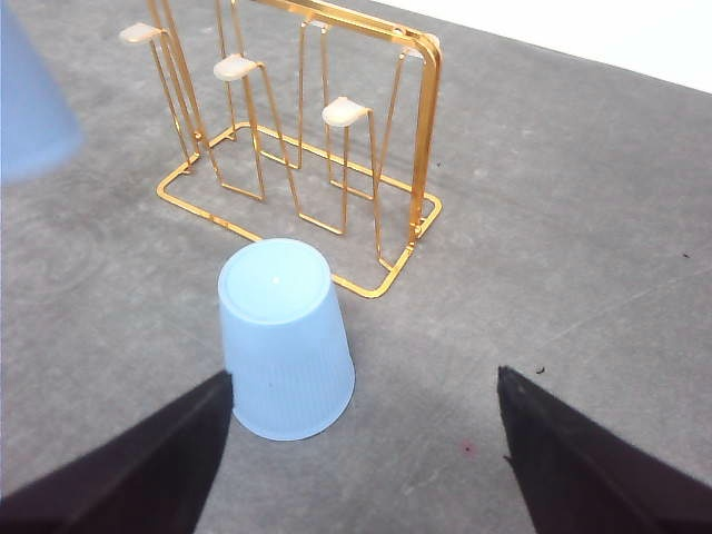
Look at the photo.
Question: distance camera the spot at x=264, y=435
No need to be exact.
Answer: Approx. 308 mm.

Question: distance from the spot at x=147, y=131 to the spot at x=67, y=298? No need to be exact.
Answer: Approx. 208 mm.

Question: Please tell me whether the spot at x=579, y=417 or the spot at x=67, y=298 is farther from the camera.
Answer: The spot at x=67, y=298.

Question: For this image, determine the depth of the spot at x=147, y=131. No need to be exact.
Answer: Approx. 507 mm.

Question: If you measured from the camera, how much farther would the spot at x=274, y=223 be than the spot at x=324, y=379? No need to be exact.
Answer: Approx. 145 mm.

Question: Is the spot at x=649, y=438 at less than 500 mm from the camera? Yes or no?
Answer: Yes.

